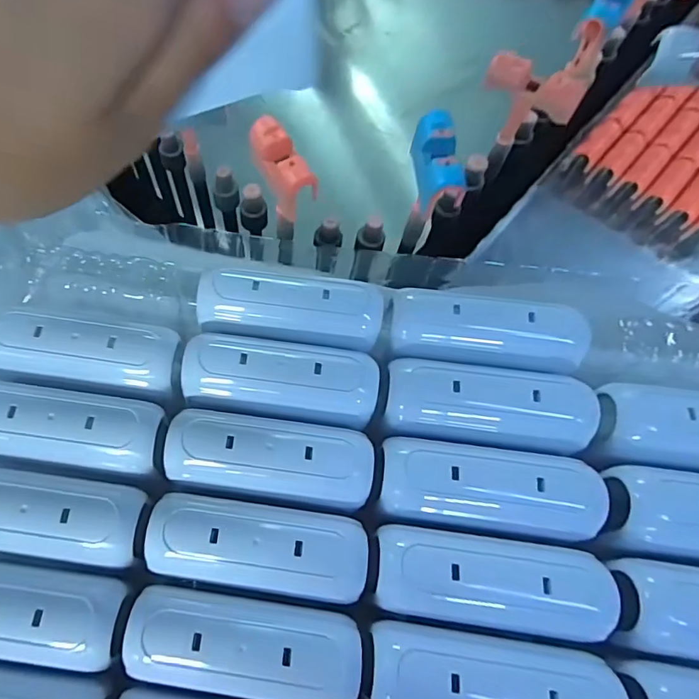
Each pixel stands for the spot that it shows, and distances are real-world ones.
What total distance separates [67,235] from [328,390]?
148mm

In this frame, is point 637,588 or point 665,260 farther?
point 665,260

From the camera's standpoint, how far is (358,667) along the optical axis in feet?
0.514

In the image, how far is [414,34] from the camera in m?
1.291

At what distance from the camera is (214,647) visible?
14.8 centimetres

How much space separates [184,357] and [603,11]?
1.601ft

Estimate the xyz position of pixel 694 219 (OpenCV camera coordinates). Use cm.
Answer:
(39.8, -15.4, 69.4)

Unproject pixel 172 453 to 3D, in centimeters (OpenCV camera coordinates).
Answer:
(-6.7, 3.9, 17.3)

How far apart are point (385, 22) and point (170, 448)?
1416mm

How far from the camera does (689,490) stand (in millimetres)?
193

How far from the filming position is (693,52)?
39.5 centimetres

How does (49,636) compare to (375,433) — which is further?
(375,433)

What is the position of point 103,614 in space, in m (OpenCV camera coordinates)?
(-0.081, 0.086, 0.146)

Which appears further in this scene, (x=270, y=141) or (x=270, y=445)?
(x=270, y=141)

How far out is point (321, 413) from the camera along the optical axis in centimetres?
19.7

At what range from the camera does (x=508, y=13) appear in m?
1.152

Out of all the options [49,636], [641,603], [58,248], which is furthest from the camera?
[58,248]

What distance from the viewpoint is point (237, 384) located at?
0.186 m

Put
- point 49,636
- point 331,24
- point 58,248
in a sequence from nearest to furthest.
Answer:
1. point 49,636
2. point 58,248
3. point 331,24

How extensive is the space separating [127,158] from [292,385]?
0.099 metres

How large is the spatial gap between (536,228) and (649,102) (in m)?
0.259

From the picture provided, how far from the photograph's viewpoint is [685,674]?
0.586 feet

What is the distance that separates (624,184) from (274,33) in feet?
2.166
